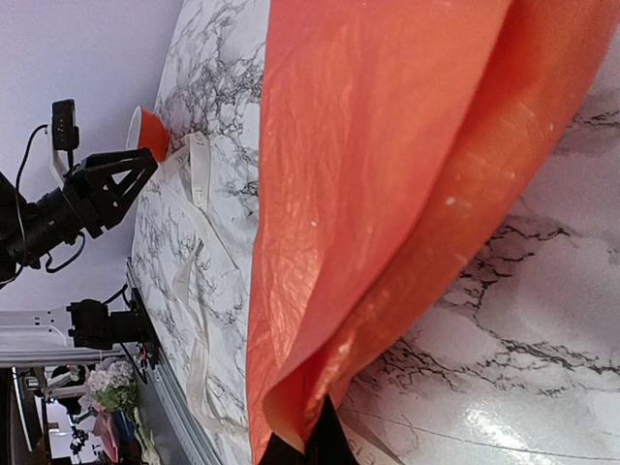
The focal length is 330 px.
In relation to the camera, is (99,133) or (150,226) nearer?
(150,226)

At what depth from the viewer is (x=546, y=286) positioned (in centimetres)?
10.7

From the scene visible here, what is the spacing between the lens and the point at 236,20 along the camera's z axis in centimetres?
33.4

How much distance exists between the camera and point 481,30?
97 mm

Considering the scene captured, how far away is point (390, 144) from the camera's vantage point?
5.11 inches

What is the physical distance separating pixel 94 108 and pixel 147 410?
664 millimetres

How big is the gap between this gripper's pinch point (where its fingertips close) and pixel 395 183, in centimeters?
8.4

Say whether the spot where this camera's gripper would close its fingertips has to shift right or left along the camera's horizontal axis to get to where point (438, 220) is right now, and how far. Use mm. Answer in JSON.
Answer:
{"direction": "right", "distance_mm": 48}

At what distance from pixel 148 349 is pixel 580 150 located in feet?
2.094

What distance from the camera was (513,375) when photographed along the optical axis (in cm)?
11.3

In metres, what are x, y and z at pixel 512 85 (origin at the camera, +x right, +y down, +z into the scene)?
(0.075, -0.051, 0.095)

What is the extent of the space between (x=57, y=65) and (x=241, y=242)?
0.604 meters

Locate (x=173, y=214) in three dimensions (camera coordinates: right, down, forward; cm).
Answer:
(-17.9, -2.1, 44.5)

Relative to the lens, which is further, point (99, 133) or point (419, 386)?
point (99, 133)

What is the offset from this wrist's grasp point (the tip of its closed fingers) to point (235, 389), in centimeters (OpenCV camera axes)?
(-6.5, 10.2, 19.9)

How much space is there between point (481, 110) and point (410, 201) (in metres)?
0.043

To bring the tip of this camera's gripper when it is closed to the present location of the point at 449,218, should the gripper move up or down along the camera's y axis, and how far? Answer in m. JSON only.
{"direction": "up", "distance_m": 0.056}

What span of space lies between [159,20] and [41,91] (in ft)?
0.966

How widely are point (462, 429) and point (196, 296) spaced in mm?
314

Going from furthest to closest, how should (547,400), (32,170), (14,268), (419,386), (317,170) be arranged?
(32,170) → (14,268) → (317,170) → (419,386) → (547,400)

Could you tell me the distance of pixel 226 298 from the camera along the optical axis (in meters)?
0.309

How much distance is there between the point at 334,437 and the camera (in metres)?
0.065

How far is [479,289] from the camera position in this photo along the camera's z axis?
130 mm

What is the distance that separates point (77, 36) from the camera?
50.2 cm

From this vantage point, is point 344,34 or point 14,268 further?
point 14,268

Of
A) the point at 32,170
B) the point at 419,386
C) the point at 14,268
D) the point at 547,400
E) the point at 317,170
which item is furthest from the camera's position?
the point at 32,170

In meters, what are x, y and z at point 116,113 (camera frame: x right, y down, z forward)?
(-0.396, -0.247, 0.611)
